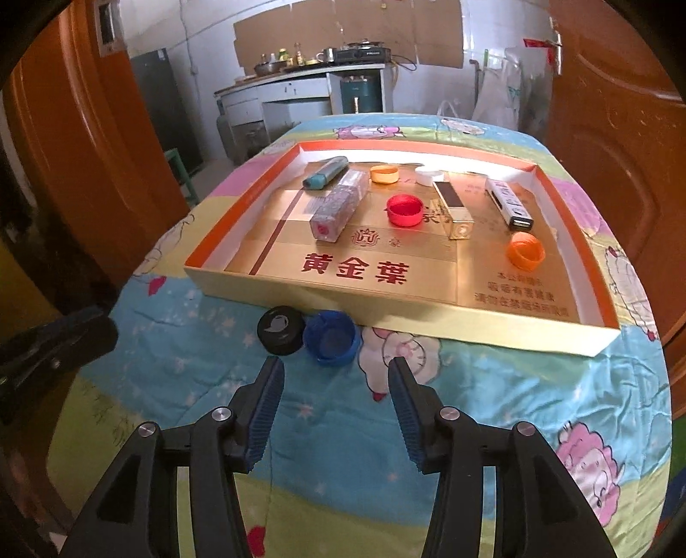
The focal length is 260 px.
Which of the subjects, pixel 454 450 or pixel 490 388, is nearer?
pixel 454 450

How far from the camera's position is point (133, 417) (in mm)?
127

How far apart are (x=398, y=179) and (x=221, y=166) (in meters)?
2.54

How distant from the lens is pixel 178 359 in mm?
156

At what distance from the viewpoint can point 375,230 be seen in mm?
204

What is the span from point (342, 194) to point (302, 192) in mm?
64

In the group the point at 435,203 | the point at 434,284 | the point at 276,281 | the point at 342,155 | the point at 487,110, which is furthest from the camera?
the point at 487,110

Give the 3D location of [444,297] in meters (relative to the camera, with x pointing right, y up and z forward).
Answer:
(0.068, -0.002, 0.160)

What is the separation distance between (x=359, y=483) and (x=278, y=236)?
0.19 m

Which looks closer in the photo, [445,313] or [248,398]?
[248,398]

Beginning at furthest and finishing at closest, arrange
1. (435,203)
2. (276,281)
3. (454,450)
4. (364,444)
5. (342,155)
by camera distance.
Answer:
(342,155)
(435,203)
(276,281)
(364,444)
(454,450)

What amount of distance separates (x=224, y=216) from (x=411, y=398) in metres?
0.20

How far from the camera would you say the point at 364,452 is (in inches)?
4.37

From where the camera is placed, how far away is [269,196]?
25.4cm

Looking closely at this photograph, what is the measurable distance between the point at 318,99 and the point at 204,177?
1.30 metres

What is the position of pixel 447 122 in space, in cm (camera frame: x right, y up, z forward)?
(21.9, 34.4, 41.7)

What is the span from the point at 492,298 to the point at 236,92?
2.01 meters

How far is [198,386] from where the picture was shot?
14.3 cm

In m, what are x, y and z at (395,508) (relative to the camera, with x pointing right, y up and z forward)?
(0.026, -0.099, 0.090)

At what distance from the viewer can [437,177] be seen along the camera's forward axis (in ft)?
0.78

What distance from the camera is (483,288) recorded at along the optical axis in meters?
0.16

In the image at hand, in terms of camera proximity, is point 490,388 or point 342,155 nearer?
point 490,388

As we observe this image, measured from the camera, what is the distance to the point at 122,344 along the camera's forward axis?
0.17m
